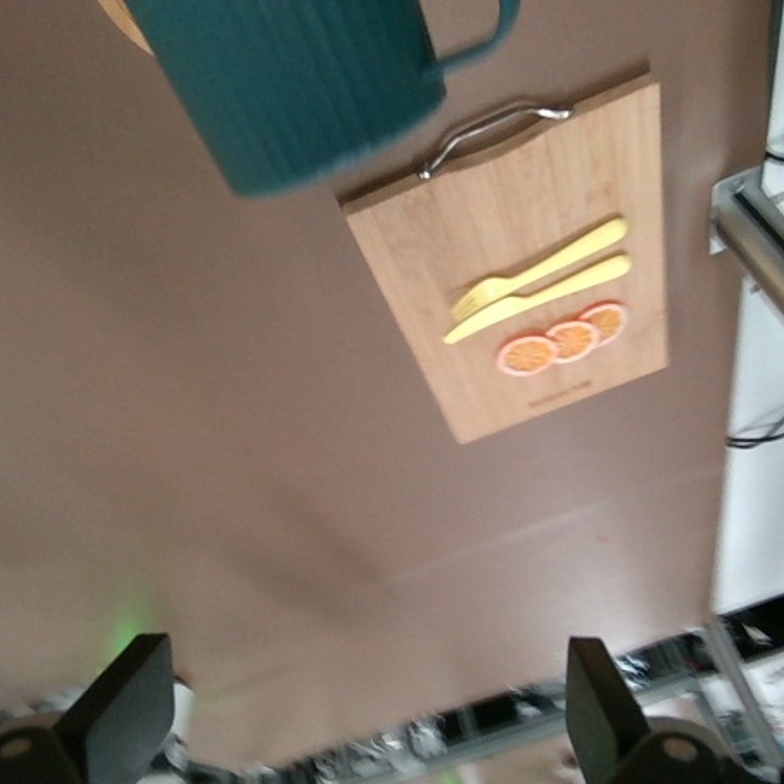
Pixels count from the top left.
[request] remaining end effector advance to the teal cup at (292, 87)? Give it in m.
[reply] 0.018 meters
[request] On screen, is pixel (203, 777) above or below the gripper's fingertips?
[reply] Below
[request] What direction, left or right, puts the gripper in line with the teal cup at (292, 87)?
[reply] Left
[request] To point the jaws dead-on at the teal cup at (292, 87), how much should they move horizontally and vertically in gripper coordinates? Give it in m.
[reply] 0.020 meters to the left, 0.146 meters up
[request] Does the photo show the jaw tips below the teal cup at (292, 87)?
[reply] Yes
